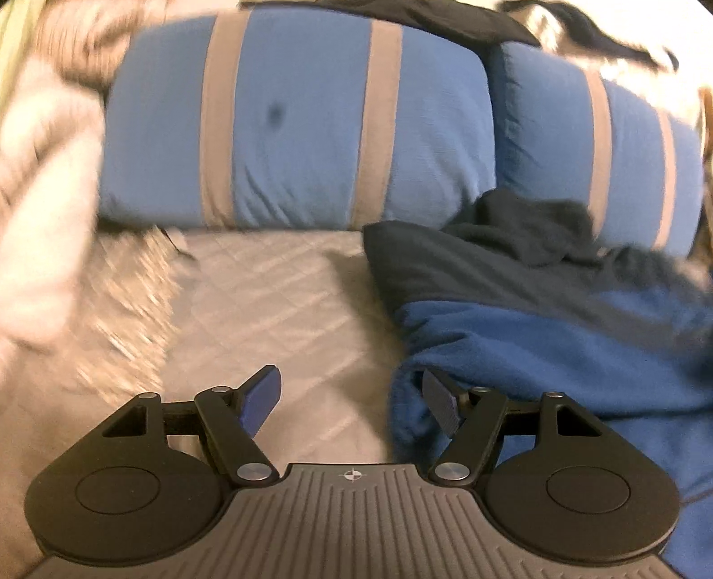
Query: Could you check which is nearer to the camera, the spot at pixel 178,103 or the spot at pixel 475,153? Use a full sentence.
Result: Out of the spot at pixel 178,103 and the spot at pixel 475,153, closest to the camera is the spot at pixel 178,103.
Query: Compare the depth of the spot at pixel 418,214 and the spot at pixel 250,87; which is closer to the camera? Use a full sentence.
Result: Looking at the spot at pixel 418,214 and the spot at pixel 250,87, the camera sits closer to the spot at pixel 250,87.
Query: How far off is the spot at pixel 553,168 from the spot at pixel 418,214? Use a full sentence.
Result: distance from the spot at pixel 418,214 to the spot at pixel 553,168 is roughly 229 mm
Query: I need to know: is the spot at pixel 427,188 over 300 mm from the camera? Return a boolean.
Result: True
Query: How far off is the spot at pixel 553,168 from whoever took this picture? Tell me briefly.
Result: The spot at pixel 553,168 sits 412 mm from the camera.
